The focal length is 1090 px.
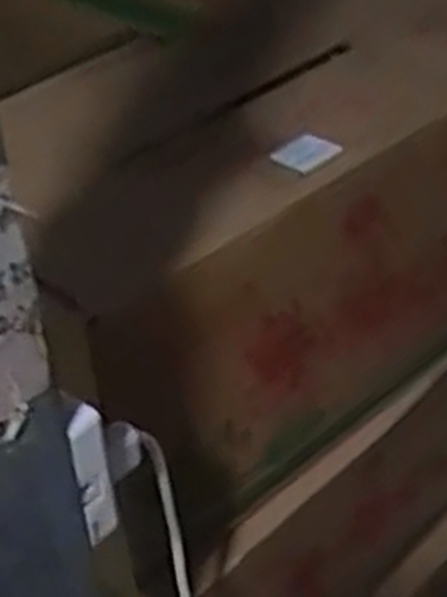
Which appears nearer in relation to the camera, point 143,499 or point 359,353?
point 143,499

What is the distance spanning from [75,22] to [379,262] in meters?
0.51

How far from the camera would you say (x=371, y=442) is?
1.05 m

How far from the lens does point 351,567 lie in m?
1.14

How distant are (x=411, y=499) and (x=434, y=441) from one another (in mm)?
72

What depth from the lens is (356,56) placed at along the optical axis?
1036 millimetres

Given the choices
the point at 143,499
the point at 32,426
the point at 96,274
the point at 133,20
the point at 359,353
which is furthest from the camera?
the point at 133,20

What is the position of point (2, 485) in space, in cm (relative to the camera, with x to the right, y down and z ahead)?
(-11.2, 9.5, 55.1)

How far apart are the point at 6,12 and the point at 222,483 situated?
64.2cm

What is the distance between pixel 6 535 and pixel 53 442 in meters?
0.06

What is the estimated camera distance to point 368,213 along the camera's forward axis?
909 millimetres

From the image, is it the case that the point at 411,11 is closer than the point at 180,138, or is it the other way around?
the point at 180,138

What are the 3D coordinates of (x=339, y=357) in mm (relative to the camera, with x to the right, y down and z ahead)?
(102, 52, 955)

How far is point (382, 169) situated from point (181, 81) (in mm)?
210

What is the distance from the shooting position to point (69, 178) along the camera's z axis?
92.9 cm

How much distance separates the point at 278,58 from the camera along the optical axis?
1.00 meters

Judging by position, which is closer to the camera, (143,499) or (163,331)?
(163,331)

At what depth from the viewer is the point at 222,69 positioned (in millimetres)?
1000

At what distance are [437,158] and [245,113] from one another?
0.548 ft

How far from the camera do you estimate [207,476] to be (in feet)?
2.85

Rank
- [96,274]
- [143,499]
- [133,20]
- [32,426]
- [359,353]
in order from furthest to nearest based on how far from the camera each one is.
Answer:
[133,20]
[359,353]
[143,499]
[96,274]
[32,426]

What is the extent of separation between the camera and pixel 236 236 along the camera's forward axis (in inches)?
31.75

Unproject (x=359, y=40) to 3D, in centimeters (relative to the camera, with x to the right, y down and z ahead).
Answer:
(12.7, -23.9, 103.6)
